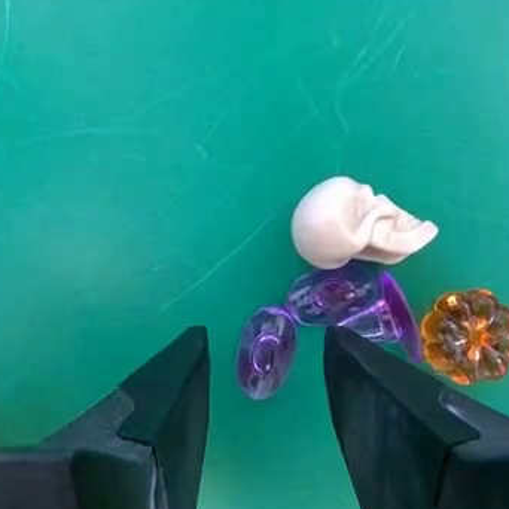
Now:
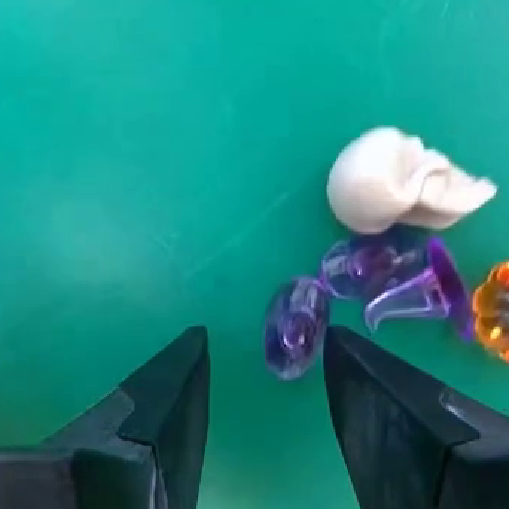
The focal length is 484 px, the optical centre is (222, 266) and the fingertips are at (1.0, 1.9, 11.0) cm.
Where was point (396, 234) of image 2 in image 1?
[352, 269]
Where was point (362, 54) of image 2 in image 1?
[321, 109]
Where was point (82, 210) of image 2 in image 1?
[72, 243]
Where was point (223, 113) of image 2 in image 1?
[201, 160]
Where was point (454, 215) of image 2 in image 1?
[401, 253]
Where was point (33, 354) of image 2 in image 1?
[25, 378]
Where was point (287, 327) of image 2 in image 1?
[256, 352]
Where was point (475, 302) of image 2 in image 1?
[422, 329]
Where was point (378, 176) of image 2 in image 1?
[335, 219]
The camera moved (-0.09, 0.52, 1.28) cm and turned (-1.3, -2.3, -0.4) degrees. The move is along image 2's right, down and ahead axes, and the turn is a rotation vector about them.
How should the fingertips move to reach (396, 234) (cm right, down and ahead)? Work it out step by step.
Same point in image 1: (352, 269)
Lens distortion: small
With the camera's turn undone = (352, 269) rotated by (1.3, 2.3, 0.4) degrees = (373, 259)
Shift in y = 259 - 234 = 25 px
Pixels from centre = 259 - 266 = -7 px
Depth = (focal length × move down - pixels from centre × move ahead) / shift = (484 × 0.52 - (-7) × 1.28) / 25 = (251.68 - (-8.96)) / 25 = 260.64 / 25 = 10.4 cm
Right of the camera = (x - centre x) × depth / focal length = (396 - 222) × 10.4 / 484 = 3.7 cm
Down from the camera = (y - centre y) × depth / focal length = (234 - 266) × 10.4 / 484 = -0.7 cm
Offset = (right, down, depth) - fingertips = (3.7, -0.7, 10.4) - (1.0, 1.9, 11.0) = (2.7, -2.6, -0.6) cm
Would the fingertips close on that exact spot? no
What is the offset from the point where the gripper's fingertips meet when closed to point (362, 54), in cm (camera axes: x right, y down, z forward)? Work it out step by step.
Same point in image 1: (321, 109)
Lens distortion: small
With the camera's turn undone = (321, 109) rotated by (1.3, 2.3, 0.4) degrees = (343, 96)
Shift in y = 96 - 54 = 42 px
Pixels from centre = 96 - 266 = -170 px
Depth = (focal length × move down - pixels from centre × move ahead) / shift = (484 × 0.52 - (-170) × 1.28) / 42 = (251.68 - (-217.6)) / 42 = 469.28 / 42 = 11.2 cm
Right of the camera = (x - centre x) × depth / focal length = (362 - 222) × 11.2 / 484 = 3.2 cm
Down from the camera = (y - centre y) × depth / focal length = (54 - 266) × 11.2 / 484 = -4.9 cm
Offset = (right, down, depth) - fingertips = (3.2, -4.9, 11.2) - (1.0, 1.9, 11.0) = (2.2, -6.8, 0.2) cm
Would the fingertips close on that exact spot? no
